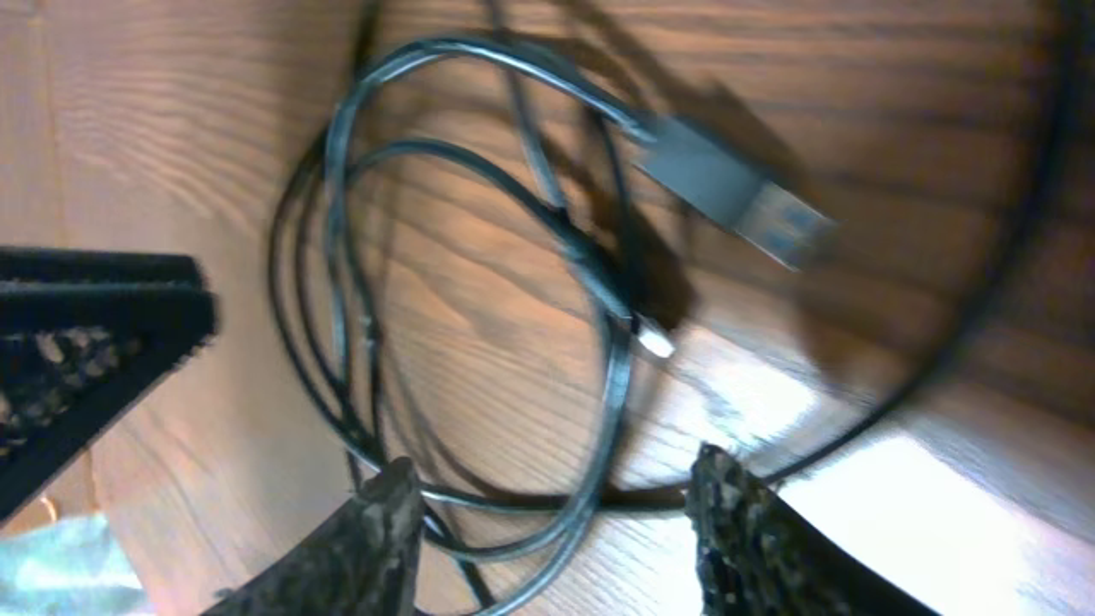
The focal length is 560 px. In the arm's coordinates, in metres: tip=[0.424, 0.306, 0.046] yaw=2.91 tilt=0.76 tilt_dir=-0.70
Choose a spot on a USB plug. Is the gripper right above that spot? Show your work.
USB plug: at (690, 163)
Spot straight below the gripper: (685, 430)
Gap right in the picture ≈ 0.005 m
Gap up in the picture ≈ 0.063 m
Picture right, in the arm's axes = (cos(yaw), sin(yaw)) = (cos(2.91), sin(2.91)) = (-0.973, 0.230)
Picture up, in the arm's axes = (-sin(yaw), cos(yaw)) = (-0.230, -0.973)
Move = gap right × picture right + gap up × picture up = 0.005 × (-0.973, 0.230) + 0.063 × (-0.230, -0.973) = (-0.019, -0.060) m
Goal = tip + move = (0.424, 0.306) + (-0.019, -0.060) = (0.405, 0.246) m
Length of the move = √((-0.019)² + (-0.060)²) = 0.063 m
Lined up (within 0.02 m)? 0.063 ≥ 0.02, so no
